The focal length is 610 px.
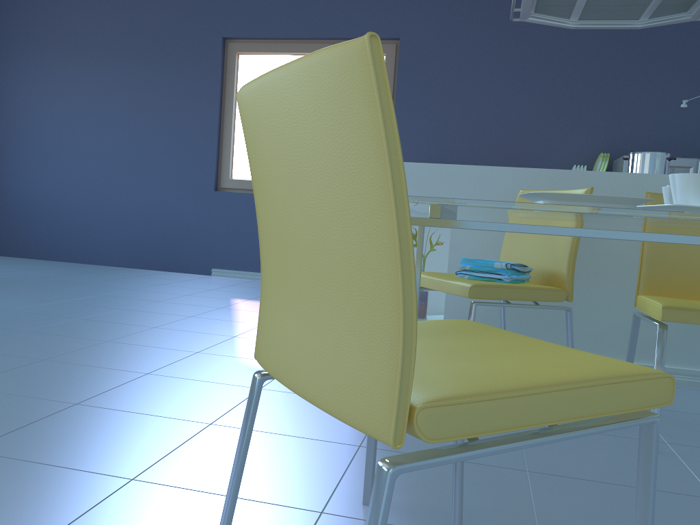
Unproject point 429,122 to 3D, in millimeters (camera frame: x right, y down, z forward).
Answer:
(612, -1080, 4661)

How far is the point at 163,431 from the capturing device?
57.7 inches

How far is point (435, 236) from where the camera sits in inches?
113

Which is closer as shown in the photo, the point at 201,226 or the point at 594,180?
the point at 594,180

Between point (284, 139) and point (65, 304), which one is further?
point (65, 304)

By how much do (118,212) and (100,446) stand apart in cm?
427

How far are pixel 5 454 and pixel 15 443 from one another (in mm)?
62

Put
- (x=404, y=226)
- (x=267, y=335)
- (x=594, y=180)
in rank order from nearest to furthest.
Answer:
(x=404, y=226) < (x=267, y=335) < (x=594, y=180)

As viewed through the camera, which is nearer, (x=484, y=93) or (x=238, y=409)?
(x=238, y=409)

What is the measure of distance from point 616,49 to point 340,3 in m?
2.09

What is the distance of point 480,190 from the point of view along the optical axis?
8.09 feet

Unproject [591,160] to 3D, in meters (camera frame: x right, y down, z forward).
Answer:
(1.76, -0.75, 4.43)

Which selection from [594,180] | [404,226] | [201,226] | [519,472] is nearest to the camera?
[404,226]

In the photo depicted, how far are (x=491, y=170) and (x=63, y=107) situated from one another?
434 cm

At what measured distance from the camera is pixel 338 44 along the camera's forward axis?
1.79 ft

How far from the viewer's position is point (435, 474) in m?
1.33

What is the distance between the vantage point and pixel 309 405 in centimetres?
176

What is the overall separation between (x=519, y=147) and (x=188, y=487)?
3.92m

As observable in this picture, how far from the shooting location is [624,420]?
28.1 inches

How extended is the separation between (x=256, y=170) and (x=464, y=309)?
6.08 feet

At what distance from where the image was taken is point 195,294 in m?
3.92

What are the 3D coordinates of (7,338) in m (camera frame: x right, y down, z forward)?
(-1.32, 0.29, 2.33)

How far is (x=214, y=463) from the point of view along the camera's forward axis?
1.30 meters
